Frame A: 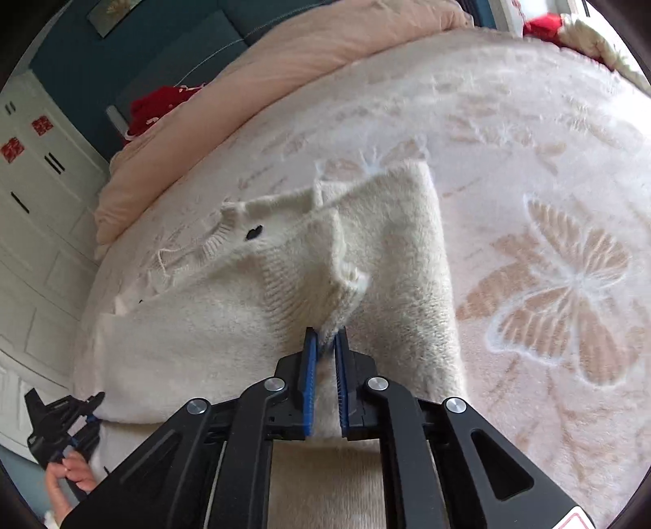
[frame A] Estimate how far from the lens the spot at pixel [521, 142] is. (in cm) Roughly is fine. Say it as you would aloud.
Seventeen centimetres.
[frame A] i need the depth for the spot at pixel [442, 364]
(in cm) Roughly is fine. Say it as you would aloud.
Ten centimetres.
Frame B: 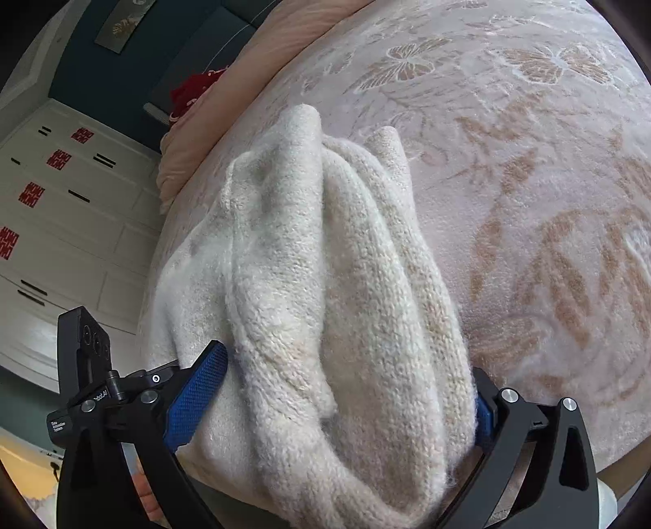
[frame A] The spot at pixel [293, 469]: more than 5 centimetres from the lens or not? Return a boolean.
True
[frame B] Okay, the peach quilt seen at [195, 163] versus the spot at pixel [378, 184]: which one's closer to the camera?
The spot at pixel [378, 184].
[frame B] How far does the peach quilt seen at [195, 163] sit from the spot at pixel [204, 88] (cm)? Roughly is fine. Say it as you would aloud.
Fifty-three centimetres.
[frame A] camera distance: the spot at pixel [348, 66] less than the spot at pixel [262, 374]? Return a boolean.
False
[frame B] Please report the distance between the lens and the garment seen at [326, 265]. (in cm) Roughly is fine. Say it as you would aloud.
Nine centimetres.
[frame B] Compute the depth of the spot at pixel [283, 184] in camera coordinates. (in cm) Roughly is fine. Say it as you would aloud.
Ten centimetres.
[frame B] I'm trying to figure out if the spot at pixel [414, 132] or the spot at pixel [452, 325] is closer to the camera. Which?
The spot at pixel [452, 325].
